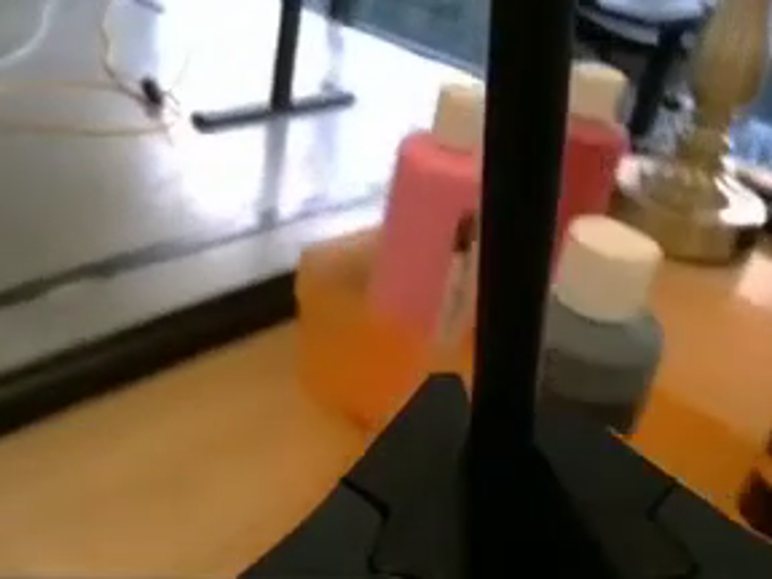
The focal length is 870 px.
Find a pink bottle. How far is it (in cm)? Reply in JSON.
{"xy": [424, 250], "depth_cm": 36.6}
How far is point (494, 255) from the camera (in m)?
0.080
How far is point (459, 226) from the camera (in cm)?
36.0
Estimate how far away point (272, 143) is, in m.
2.996
